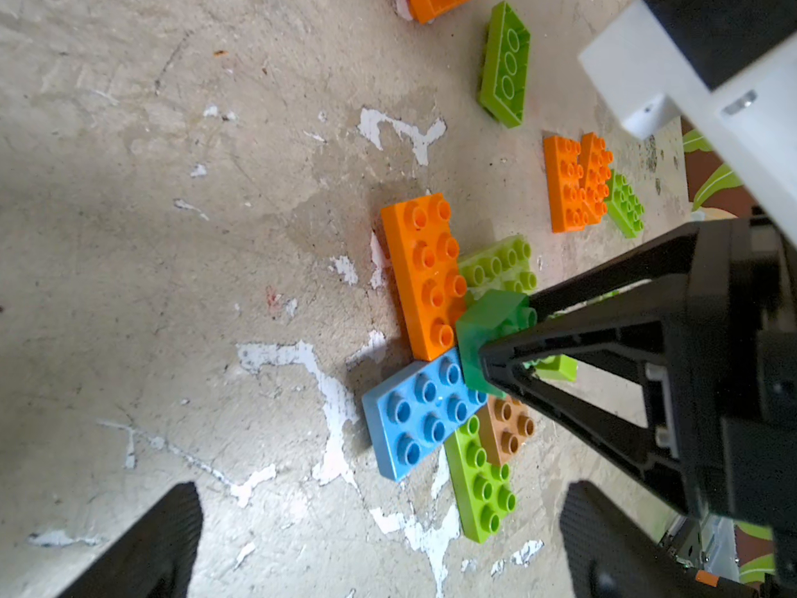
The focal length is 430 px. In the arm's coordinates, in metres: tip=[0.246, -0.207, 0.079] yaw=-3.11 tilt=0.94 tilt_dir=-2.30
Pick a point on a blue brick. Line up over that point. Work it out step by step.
Blue brick: pixel (421, 404)
Spot straight below the gripper: (247, 449)
Error right in the picture ≈ 0.064 m
Error up in the picture ≈ 0.009 m
Picture right, in the arm's axes = (cos(yaw), sin(yaw)) = (cos(-3.11), sin(-3.11)) = (-1.000, -0.032)
Picture up, in the arm's axes = (-sin(yaw), cos(yaw)) = (0.032, -1.000)
Move = error right * picture right + error up * picture up = 0.064 * (-1.000, -0.032) + 0.009 * (0.032, -1.000) = (-0.064, -0.011) m
New position = tip + move = (0.246, -0.207) + (-0.064, -0.011) = (0.182, -0.218) m
Length of the move = sqrt((-0.064)^2 + (-0.011)^2) = 0.065 m
Already lined up (within 0.02 m)? 0.065 >= 0.02, so no
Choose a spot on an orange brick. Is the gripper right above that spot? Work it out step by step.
Orange brick: pixel (429, 279)
Spot straight below the gripper: (247, 449)
Error right in the picture ≈ 0.068 m
Error up in the picture ≈ 0.057 m
Picture right, in the arm's axes = (cos(yaw), sin(yaw)) = (cos(-3.11), sin(-3.11)) = (-1.000, -0.032)
Picture up, in the arm's axes = (-sin(yaw), cos(yaw)) = (0.032, -1.000)
Move = error right * picture right + error up * picture up = 0.068 * (-1.000, -0.032) + 0.057 * (0.032, -1.000) = (-0.066, -0.059) m
New position = tip + move = (0.246, -0.207) + (-0.066, -0.059) = (0.180, -0.266) m
Length of the move = sqrt((-0.066)^2 + (-0.059)^2) = 0.089 m
Lined up (within 0.02 m)? 0.089 >= 0.02, so no
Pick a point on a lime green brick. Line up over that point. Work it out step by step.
Lime green brick: pixel (506, 59)
Spot straight below the gripper: (247, 449)
Error right in the picture ≈ 0.148 m
Error up in the picture ≈ 0.189 m
Picture right, in the arm's axes = (cos(yaw), sin(yaw)) = (cos(-3.11), sin(-3.11)) = (-1.000, -0.032)
Picture up, in the arm's axes = (-sin(yaw), cos(yaw)) = (0.032, -1.000)
Move = error right * picture right + error up * picture up = 0.148 * (-1.000, -0.032) + 0.189 * (0.032, -1.000) = (-0.142, -0.194) m
New position = tip + move = (0.246, -0.207) + (-0.142, -0.194) = (0.104, -0.401) m
Length of the move = sqrt((-0.142)^2 + (-0.194)^2) = 0.240 m
Already lined up (within 0.02 m)? 0.240 >= 0.02, so no
